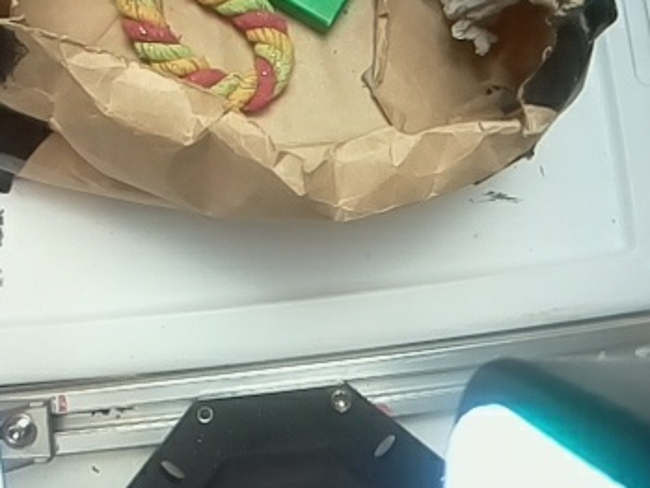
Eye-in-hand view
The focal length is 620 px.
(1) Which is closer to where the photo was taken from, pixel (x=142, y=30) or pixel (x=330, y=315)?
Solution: pixel (x=142, y=30)
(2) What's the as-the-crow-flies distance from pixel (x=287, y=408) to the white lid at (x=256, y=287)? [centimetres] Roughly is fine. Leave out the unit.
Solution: 6
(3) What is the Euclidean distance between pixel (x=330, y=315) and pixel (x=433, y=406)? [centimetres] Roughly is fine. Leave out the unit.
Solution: 7
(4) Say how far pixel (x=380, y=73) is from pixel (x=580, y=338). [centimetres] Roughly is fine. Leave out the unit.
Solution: 16
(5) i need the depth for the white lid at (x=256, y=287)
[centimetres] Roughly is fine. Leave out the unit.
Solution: 30
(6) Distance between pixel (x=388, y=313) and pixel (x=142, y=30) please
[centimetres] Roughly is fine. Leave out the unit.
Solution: 18
